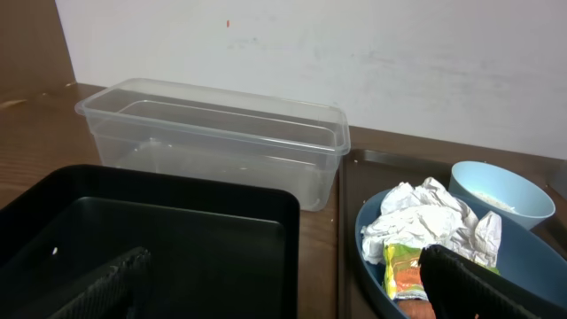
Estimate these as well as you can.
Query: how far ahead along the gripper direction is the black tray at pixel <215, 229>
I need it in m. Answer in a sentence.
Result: To be level with the black tray at pixel <215, 229>, the gripper must still advance 0.183 metres.
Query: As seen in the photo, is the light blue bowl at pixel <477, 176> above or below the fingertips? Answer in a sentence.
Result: The light blue bowl at pixel <477, 176> appears above the fingertips in the photo.
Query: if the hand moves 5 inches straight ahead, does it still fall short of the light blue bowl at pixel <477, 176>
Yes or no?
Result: Yes.
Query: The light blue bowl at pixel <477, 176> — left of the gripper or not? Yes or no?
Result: No.
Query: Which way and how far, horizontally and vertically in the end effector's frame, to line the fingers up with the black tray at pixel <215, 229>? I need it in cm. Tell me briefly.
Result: Move the gripper 7.8 centimetres left and 13.8 centimetres down.
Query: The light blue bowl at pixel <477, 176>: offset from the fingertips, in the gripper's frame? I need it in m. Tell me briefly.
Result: Shift 0.285 metres right, 0.137 metres down and 0.300 metres forward.
